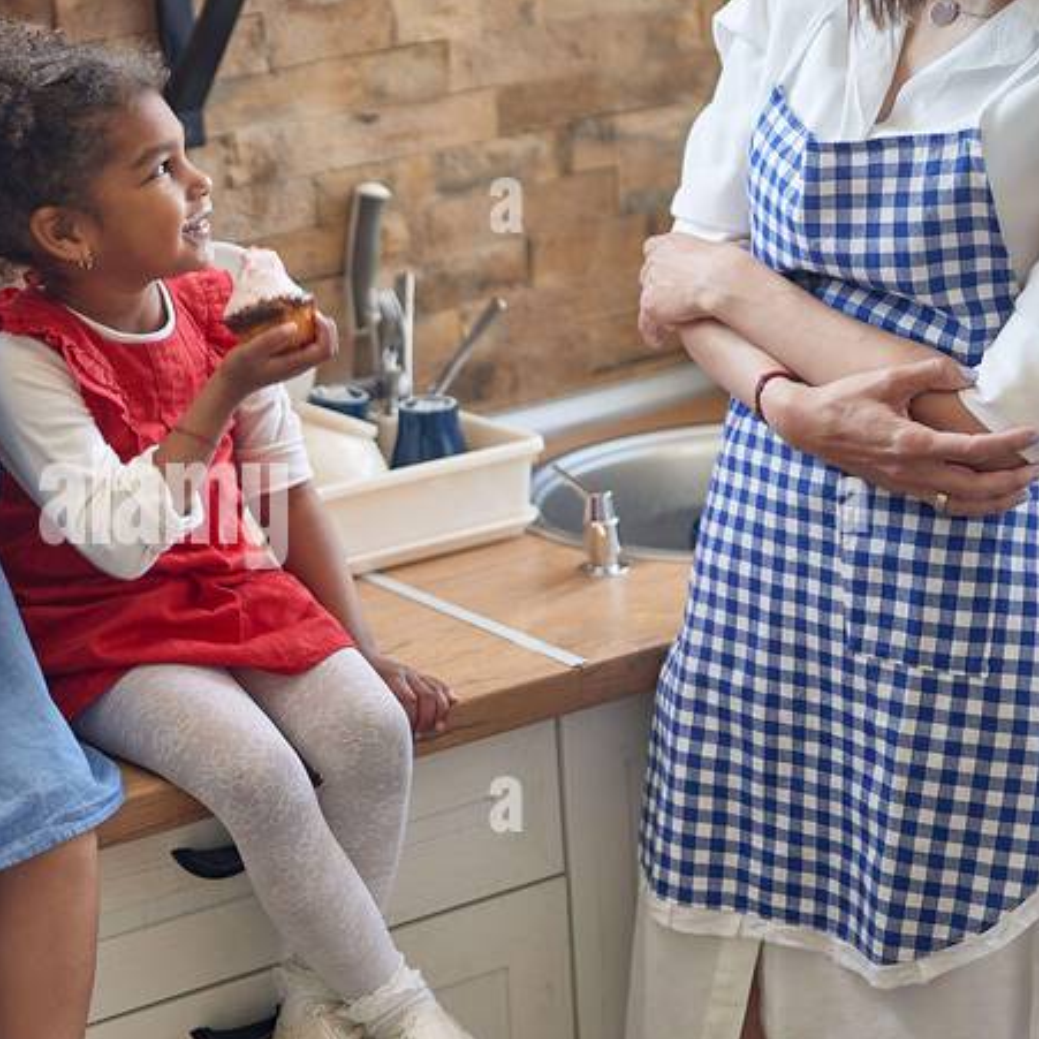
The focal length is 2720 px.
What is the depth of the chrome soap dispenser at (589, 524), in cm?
233.0
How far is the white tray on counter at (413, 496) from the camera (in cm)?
239.1
